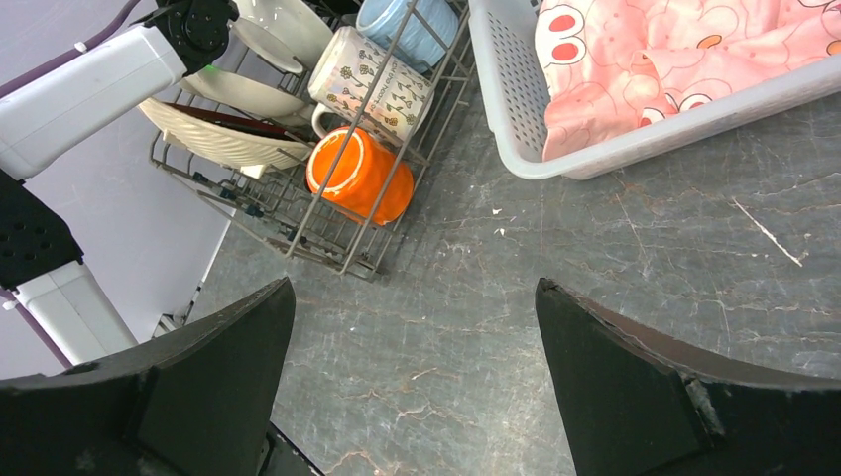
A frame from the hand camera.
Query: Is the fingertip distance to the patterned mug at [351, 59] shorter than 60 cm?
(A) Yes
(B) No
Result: (A)
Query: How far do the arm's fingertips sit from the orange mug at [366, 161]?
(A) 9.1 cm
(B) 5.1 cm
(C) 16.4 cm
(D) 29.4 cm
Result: (D)
